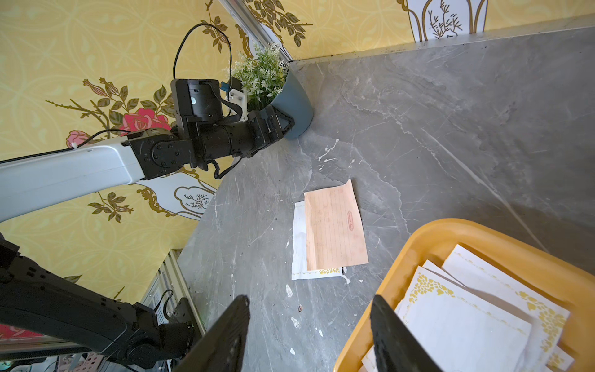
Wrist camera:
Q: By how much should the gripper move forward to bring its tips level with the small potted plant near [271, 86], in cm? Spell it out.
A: Forty-two centimetres.
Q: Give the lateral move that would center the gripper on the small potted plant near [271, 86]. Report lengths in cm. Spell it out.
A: Left by seven centimetres.
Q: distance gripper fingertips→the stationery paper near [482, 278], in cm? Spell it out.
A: Twenty-four centimetres.
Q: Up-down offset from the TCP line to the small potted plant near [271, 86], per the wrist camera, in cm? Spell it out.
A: Up by seven centimetres.
